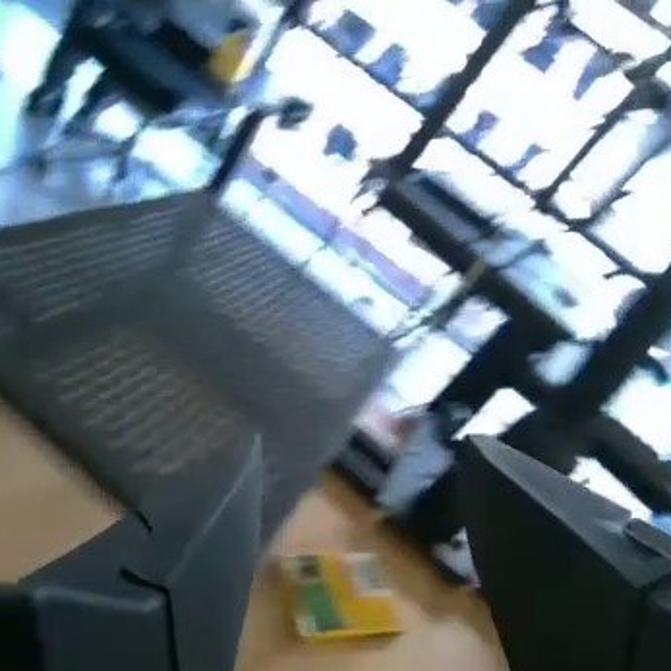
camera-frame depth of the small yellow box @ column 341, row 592 About 49.4 cm
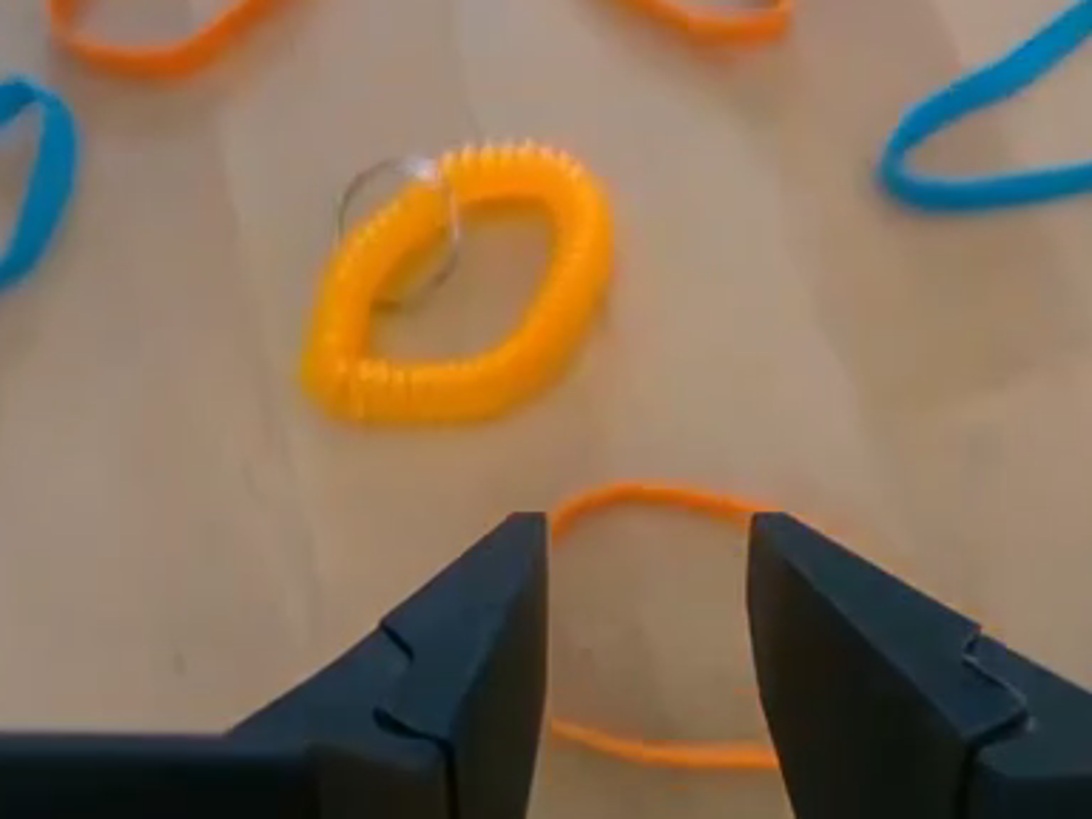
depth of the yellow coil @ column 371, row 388 About 15.4 cm
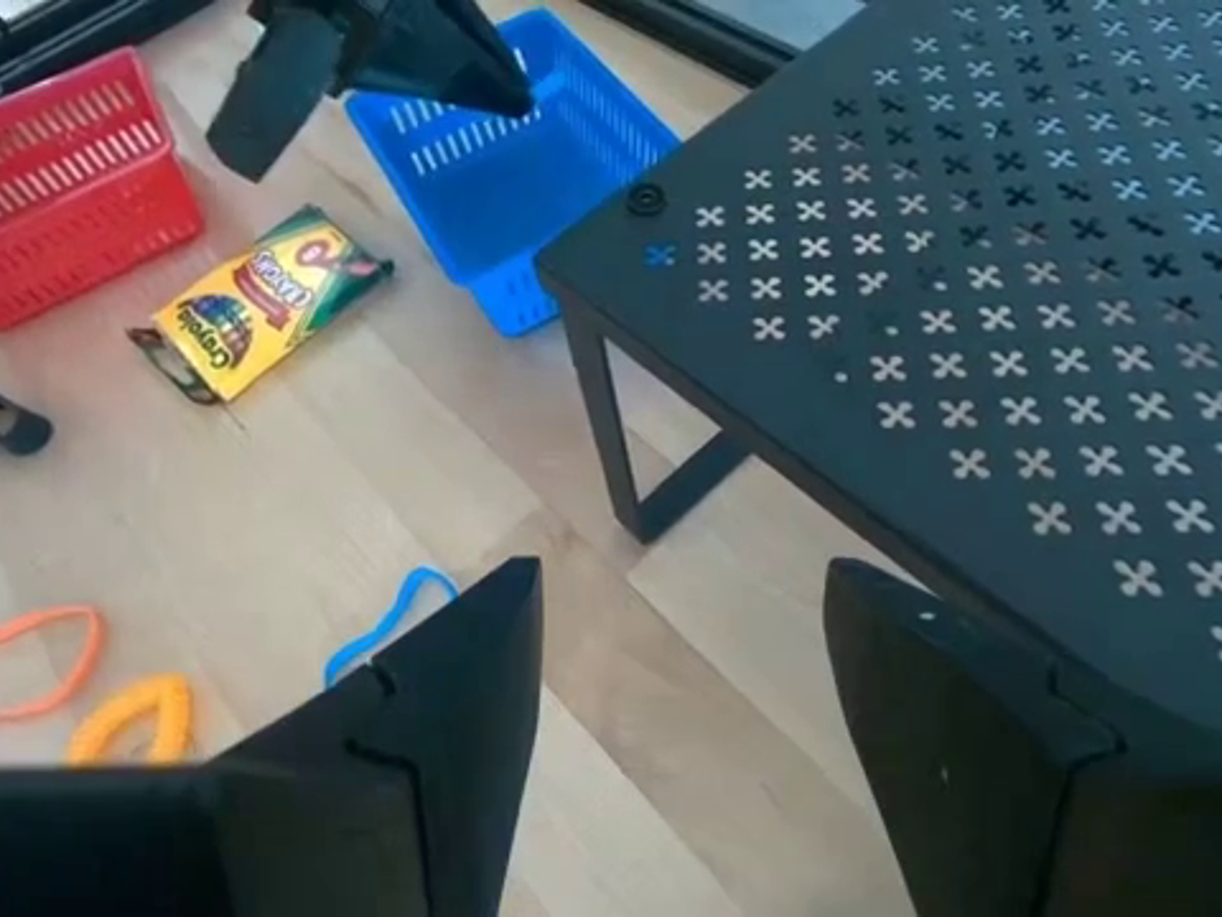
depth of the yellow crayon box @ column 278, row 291 About 40.3 cm
